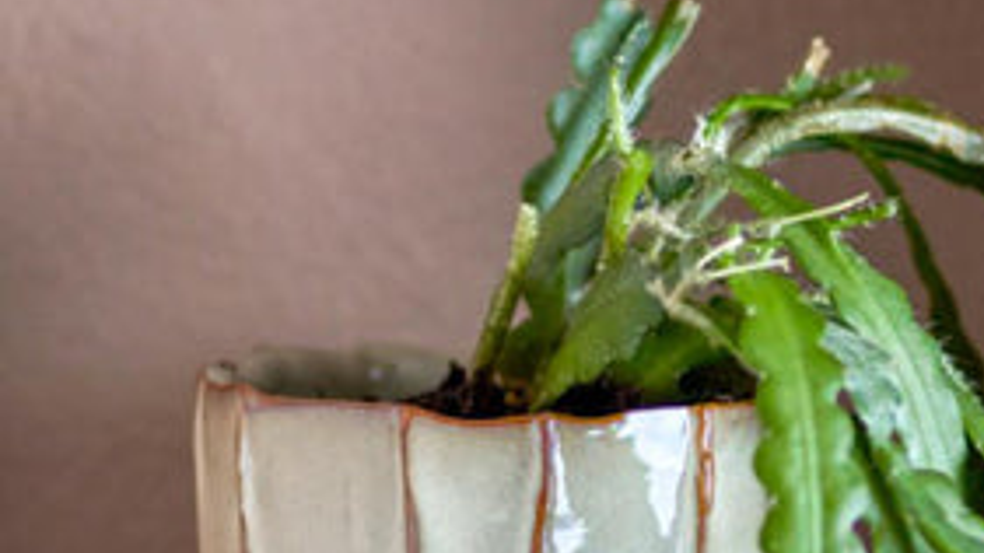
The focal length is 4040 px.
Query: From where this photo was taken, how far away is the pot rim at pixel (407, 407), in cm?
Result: 74.7 cm, roughly.
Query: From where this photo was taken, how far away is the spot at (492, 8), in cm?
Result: 88.3 cm, roughly.
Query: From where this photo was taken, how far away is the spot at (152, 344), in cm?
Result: 88.1 cm, roughly.
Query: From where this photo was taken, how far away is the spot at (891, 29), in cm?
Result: 88.3 cm, roughly.
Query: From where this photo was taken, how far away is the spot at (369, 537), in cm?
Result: 74.8 cm, roughly.
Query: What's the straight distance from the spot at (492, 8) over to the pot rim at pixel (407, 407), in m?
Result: Around 0.155 m, point to point.
